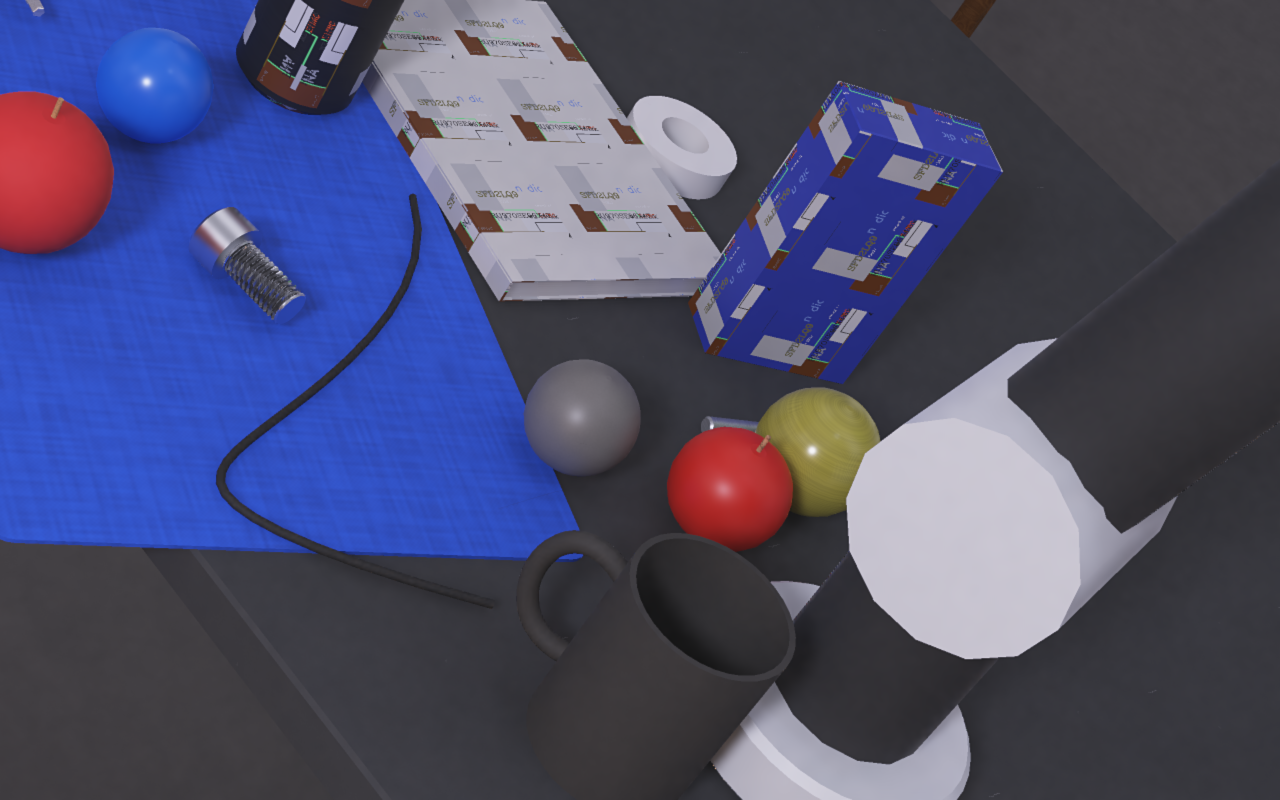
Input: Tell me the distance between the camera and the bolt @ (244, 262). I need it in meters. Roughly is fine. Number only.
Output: 1.1
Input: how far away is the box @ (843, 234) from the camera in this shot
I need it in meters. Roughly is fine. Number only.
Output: 1.2
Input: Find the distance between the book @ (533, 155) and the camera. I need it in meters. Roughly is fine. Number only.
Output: 1.3
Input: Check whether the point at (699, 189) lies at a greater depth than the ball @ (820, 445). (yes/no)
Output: yes
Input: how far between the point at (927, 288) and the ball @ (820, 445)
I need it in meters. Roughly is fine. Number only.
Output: 0.3
